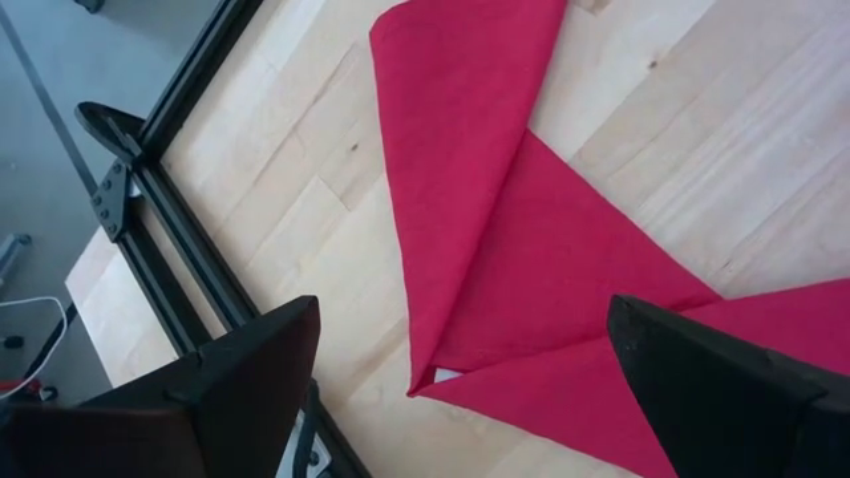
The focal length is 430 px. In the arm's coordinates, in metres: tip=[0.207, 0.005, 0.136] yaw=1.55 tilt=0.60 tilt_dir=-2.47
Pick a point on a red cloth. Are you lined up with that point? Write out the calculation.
Red cloth: at (523, 251)
Spot straight below the gripper: (551, 299)
Error right in the image ≈ -0.015 m
Error up in the image ≈ 0.028 m
Image right, in the arm's axes = (cos(yaw), sin(yaw)) = (cos(1.55), sin(1.55)) = (0.021, 1.000)
Image up, in the arm's axes = (-sin(yaw), cos(yaw)) = (-1.000, 0.021)
Move = error right × image right + error up × image up = -0.015 × (0.021, 1.000) + 0.028 × (-1.000, 0.021) = (-0.028, -0.014) m
Target = tip + move = (0.207, 0.005) + (-0.028, -0.014) = (0.179, -0.009) m
Distance to move = √((-0.028)² + (-0.014)²) = 0.031 m
Lined up (within 0.02 m)? 0.031 ≥ 0.02, so no
